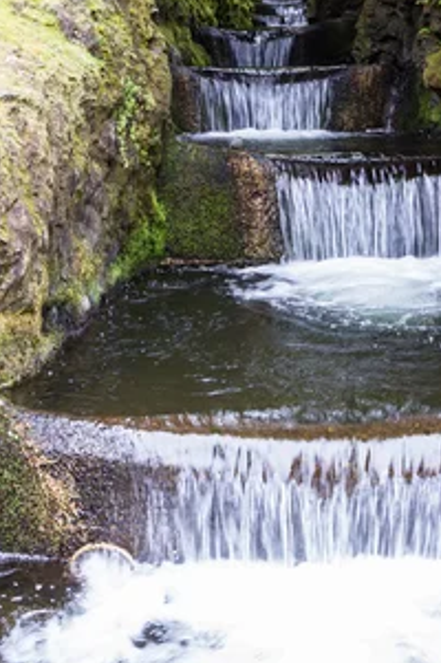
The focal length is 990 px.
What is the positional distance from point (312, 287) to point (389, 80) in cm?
603

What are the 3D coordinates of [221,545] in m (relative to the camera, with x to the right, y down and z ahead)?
(0.00, 1.11, 5.39)

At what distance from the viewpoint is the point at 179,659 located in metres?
4.67

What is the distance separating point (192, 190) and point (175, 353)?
3.16 m

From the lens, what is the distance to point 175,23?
49.0 feet

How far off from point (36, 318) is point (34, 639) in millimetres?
2458

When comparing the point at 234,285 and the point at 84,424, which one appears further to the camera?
the point at 234,285

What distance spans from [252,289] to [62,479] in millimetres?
3940

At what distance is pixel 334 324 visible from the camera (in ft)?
26.1

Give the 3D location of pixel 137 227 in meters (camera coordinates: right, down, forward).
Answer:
(-0.81, -1.01, 9.57)

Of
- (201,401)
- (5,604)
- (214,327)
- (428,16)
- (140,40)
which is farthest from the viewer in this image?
(428,16)

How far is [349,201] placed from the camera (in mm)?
9650

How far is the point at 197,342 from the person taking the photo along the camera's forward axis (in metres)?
7.46

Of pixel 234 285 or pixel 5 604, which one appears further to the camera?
pixel 234 285

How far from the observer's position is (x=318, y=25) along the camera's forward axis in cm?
1753

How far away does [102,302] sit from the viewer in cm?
828

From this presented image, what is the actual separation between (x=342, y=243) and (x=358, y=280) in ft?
2.38

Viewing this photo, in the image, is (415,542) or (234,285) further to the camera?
(234,285)

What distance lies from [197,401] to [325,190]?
4.00 m

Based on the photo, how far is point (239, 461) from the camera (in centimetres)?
535

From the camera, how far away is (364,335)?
302 inches

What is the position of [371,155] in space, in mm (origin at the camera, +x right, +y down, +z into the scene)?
(1759, -2051, 11427)

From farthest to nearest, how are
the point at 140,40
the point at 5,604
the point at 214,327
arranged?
the point at 140,40
the point at 214,327
the point at 5,604
